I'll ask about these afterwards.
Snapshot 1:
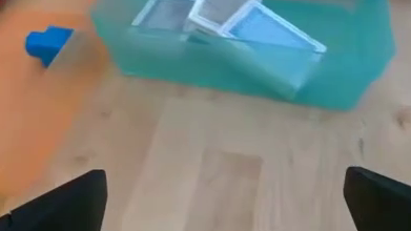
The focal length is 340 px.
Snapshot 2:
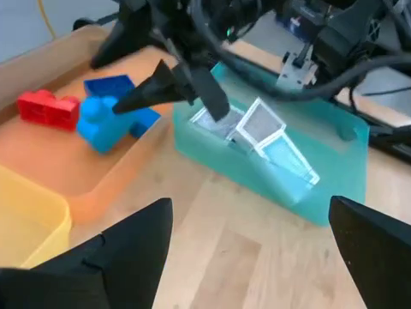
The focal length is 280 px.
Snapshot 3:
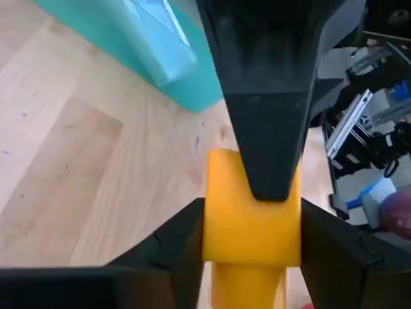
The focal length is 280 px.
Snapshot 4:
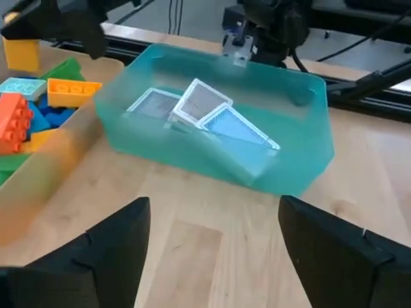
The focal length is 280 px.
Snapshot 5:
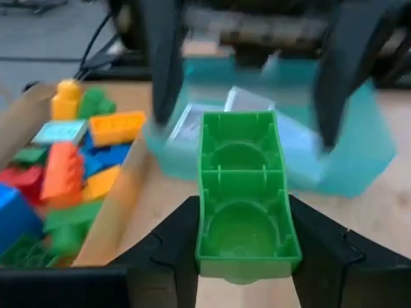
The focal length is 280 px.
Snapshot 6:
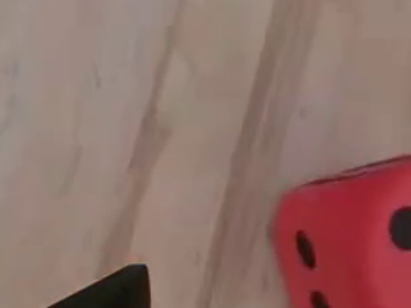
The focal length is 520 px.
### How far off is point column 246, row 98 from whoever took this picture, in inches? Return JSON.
{"answer_in": 10.2}

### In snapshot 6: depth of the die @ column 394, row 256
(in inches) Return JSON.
{"answer_in": 7.1}

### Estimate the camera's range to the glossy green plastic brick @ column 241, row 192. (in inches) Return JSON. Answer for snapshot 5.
{"answer_in": 3.9}

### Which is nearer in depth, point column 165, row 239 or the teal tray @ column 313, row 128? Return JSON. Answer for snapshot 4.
{"answer": "point column 165, row 239"}

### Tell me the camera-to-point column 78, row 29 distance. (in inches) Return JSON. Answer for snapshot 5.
{"answer_in": 120.5}

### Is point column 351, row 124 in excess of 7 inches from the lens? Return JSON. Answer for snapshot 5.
{"answer": true}

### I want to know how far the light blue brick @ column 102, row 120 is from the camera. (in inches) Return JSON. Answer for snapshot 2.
{"answer_in": 12.7}

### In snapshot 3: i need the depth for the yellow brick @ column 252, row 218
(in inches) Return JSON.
{"answer_in": 3.5}

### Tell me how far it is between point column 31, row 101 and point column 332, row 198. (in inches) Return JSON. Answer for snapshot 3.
{"answer_in": 16.9}

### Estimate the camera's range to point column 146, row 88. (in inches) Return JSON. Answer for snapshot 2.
{"answer_in": 10.5}

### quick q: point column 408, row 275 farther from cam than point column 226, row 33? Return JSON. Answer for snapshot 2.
{"answer": false}

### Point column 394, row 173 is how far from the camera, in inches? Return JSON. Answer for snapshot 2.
{"answer_in": 17.6}

